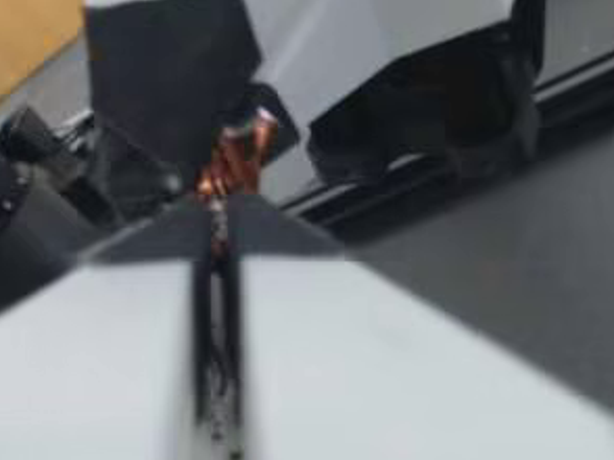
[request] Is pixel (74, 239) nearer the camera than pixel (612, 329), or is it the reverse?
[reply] Pixel (612, 329).
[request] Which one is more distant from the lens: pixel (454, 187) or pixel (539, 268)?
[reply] Looks like pixel (454, 187).
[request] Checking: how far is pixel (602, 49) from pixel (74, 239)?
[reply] Around 0.368m.
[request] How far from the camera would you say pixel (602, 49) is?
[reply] The camera is 0.665m from pixel (602, 49).
